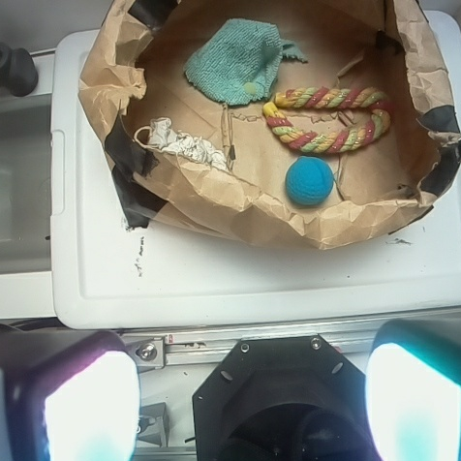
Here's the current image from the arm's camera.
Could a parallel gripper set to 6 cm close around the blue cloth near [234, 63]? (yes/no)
No
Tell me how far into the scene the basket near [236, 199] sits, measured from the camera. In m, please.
0.182 m
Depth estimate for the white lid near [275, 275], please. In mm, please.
281 mm
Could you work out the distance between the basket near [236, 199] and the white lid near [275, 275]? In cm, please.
11.8 cm
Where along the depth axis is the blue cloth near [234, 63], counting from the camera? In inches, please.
10.9 in
